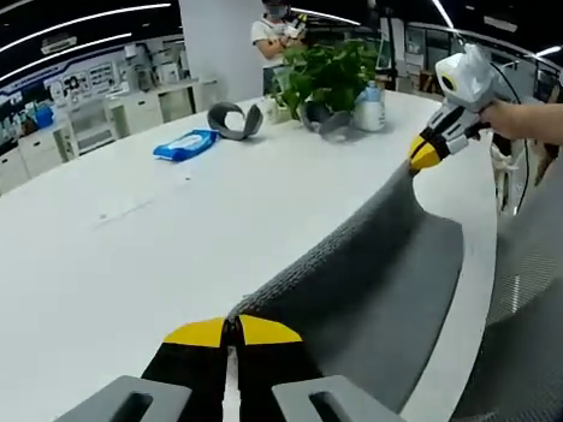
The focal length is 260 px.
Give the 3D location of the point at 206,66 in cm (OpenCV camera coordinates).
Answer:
(-98.4, -201.0, 302.0)

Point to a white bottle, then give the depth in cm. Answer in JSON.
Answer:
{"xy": [372, 107], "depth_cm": 70.3}

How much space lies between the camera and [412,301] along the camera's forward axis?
0.250 metres

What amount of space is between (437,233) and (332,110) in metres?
0.535

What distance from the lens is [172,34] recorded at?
4588 mm

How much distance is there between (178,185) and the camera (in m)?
0.501

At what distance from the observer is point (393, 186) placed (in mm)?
287

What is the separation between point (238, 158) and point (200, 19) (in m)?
3.391

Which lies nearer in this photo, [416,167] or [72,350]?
[72,350]

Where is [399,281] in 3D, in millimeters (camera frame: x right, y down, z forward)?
(141, 82, 267)

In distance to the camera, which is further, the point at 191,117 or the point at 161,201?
the point at 191,117

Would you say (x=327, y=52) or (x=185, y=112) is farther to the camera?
(x=185, y=112)

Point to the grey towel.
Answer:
(372,269)

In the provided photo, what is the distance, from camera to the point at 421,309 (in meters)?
0.240

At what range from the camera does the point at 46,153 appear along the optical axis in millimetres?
1573

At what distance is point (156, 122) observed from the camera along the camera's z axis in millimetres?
2390

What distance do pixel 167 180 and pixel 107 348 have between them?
1.302 ft

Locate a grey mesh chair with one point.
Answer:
[552,307]

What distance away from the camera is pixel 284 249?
0.344 meters

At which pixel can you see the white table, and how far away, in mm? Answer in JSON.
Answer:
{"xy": [106, 257], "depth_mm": 320}

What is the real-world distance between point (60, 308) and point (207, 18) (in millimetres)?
3645
